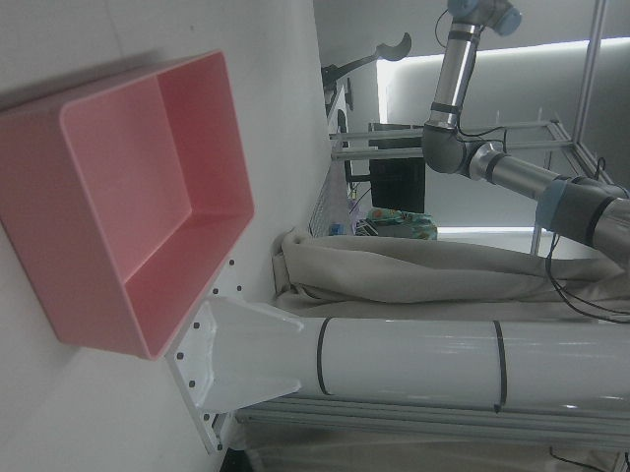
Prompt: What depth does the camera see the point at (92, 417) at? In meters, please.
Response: 0.484 meters.

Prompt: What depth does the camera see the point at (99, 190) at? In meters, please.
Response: 0.503 meters.

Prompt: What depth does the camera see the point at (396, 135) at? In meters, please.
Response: 2.022 meters.

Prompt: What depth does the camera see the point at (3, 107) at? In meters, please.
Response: 0.385 meters.

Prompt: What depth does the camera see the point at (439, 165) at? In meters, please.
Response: 1.321 meters.

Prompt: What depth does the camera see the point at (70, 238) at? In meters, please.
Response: 0.367 meters.

